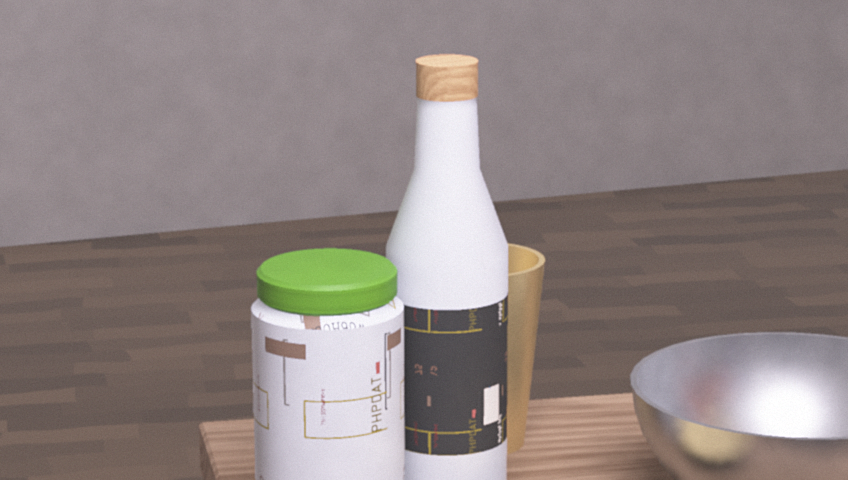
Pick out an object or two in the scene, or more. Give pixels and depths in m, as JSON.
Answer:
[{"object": "bottle", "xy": [451, 288], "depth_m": 1.175}]

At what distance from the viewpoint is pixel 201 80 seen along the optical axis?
13.870 ft

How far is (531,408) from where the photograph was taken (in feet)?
4.54

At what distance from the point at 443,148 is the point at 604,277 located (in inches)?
111.85

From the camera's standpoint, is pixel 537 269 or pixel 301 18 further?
pixel 301 18

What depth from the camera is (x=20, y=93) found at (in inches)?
162.58

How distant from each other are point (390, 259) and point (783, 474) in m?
0.21

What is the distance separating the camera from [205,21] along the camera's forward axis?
4.20 meters

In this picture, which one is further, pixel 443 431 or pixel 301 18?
pixel 301 18

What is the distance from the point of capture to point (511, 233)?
167.63 inches

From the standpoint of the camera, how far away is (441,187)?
1.17m

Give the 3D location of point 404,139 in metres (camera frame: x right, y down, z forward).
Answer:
(-0.035, -0.180, 4.379)

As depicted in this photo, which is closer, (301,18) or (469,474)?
(469,474)

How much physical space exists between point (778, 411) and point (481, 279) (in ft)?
0.70

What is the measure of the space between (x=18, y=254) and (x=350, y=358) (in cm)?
307.0

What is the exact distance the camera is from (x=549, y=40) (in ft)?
14.51

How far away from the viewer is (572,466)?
129.5 centimetres

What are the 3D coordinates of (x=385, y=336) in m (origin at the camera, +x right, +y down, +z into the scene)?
(-0.018, 0.045, 1.148)
